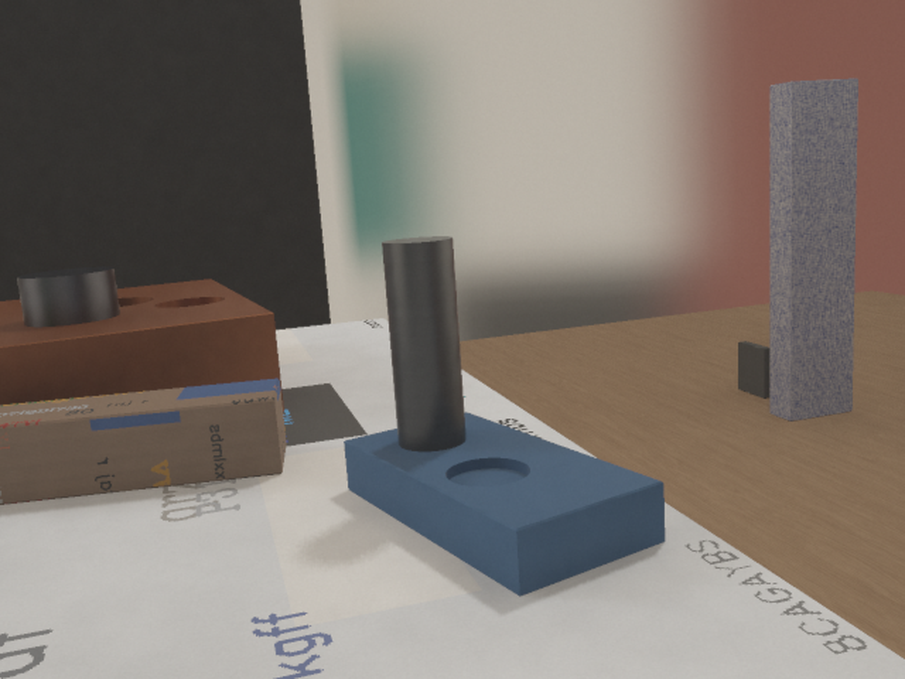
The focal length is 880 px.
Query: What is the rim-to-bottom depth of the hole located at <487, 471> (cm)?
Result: About 0.3 centimetres
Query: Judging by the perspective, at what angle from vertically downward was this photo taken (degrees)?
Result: About 79°
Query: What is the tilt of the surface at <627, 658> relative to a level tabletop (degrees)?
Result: About 0°
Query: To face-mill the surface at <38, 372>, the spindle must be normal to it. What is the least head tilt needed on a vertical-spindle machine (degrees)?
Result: About 90°
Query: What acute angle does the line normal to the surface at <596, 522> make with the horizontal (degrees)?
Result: About 0°
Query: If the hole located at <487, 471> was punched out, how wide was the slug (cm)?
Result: About 2.4 centimetres
